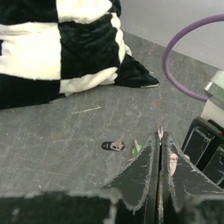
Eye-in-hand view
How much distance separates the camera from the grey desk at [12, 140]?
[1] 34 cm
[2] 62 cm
2
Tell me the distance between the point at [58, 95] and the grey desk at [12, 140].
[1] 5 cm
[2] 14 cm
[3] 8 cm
2
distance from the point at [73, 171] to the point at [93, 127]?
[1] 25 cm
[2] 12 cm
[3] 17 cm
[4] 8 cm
2
